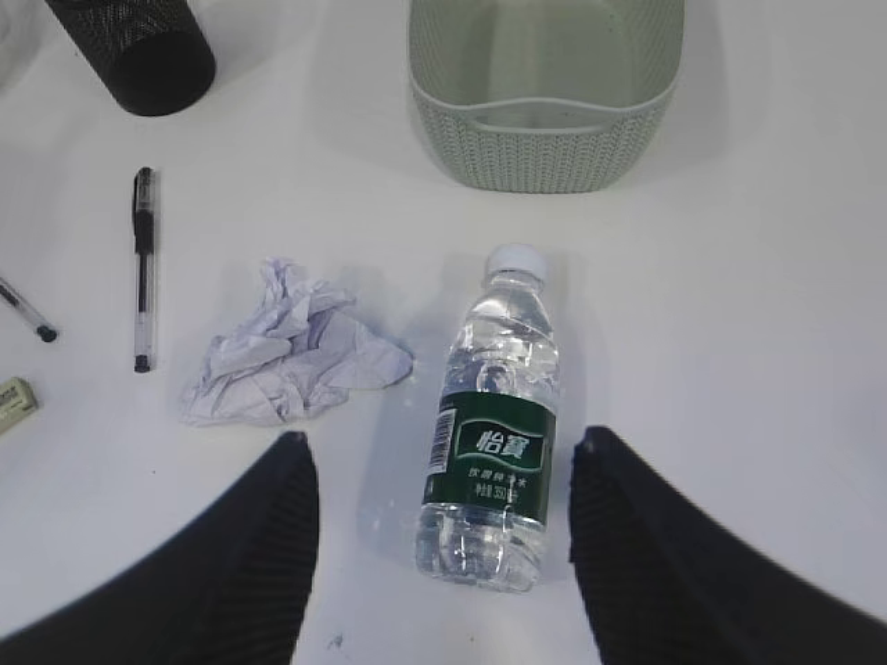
Q1. What's the straight-line gap from fingertip to the paper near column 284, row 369?
A: 266 millimeters
B: 404 millimeters
A1. A

Q2. gripper-frame offset to the basket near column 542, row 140?
A: 62 millimeters right, 2 millimeters up and 277 millimeters forward
B: 62 millimeters left, 2 millimeters up and 277 millimeters forward
A2. A

